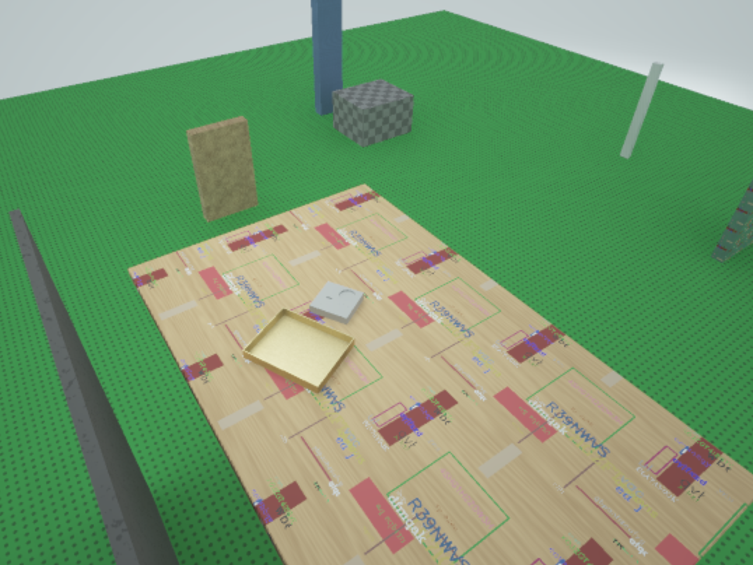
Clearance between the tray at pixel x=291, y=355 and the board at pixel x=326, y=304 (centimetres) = 3.5 centimeters
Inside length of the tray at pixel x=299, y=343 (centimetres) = 17.4 centimeters
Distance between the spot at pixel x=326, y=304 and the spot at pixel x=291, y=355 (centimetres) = 14.8 centimeters
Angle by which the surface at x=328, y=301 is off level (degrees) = 0°
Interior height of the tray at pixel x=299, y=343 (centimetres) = 2.1 centimeters
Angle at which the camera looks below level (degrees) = 42°
